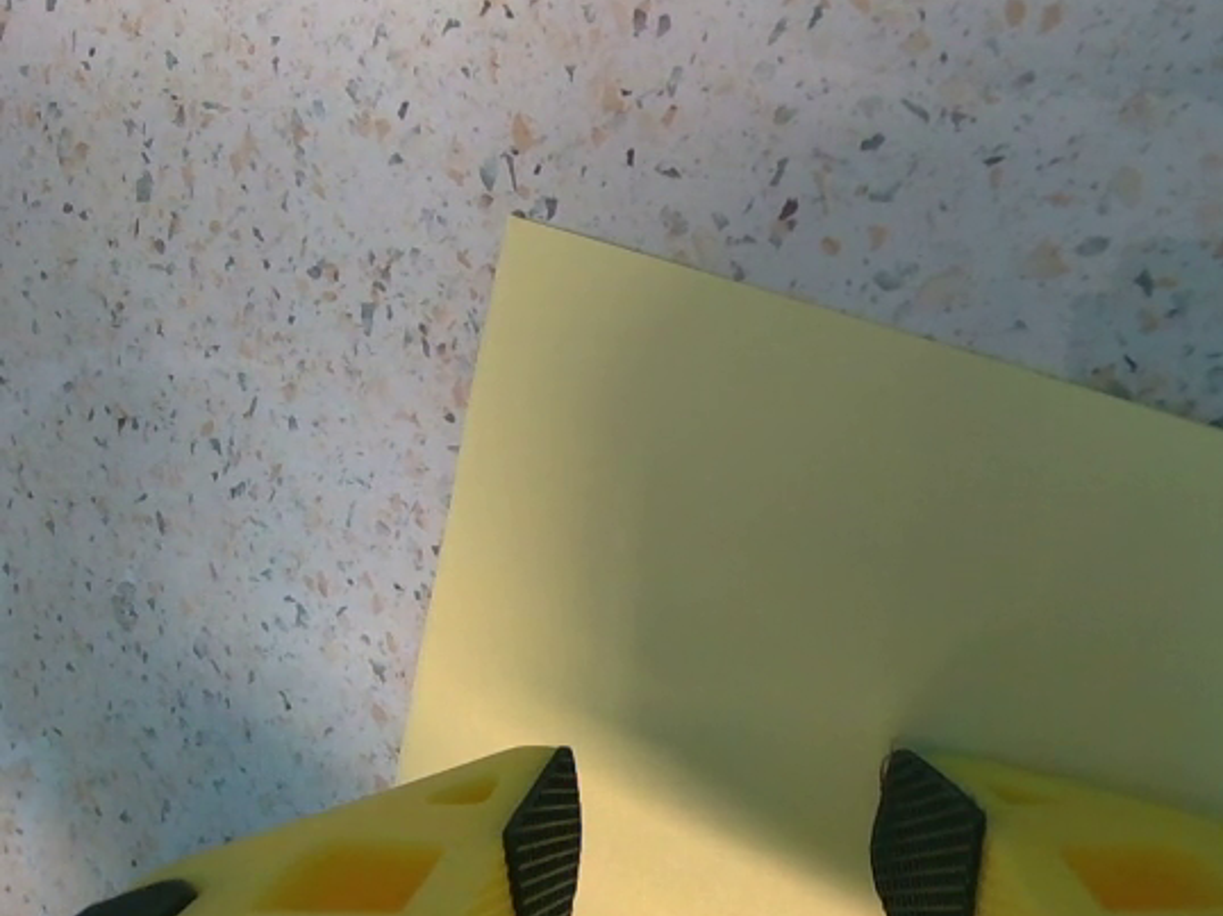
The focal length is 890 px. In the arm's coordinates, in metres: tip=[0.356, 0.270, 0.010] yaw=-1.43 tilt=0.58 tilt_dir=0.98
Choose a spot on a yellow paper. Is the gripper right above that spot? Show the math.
Yellow paper: pixel (769, 535)
Where the gripper would land: (767, 772)
Offset right in the image ~ 0.001 m
Offset up in the image ~ 0.026 m
Image right, in the arm's axes = (cos(yaw), sin(yaw)) = (cos(-1.43), sin(-1.43)) = (0.140, -0.990)
Image up, in the arm's axes = (-sin(yaw), cos(yaw)) = (0.990, 0.140)
Move = offset right * image right + offset up * image up = 0.001 * (0.140, -0.990) + 0.026 * (0.990, 0.140) = (0.026, 0.003) m
Goal = tip + move = (0.356, 0.270) + (0.026, 0.003) = (0.382, 0.273) m
Length of the move = sqrt(0.026**2 + 0.003**2) = 0.026 m
Lined up (within 0.02 m)? 0.026 >= 0.02, so no
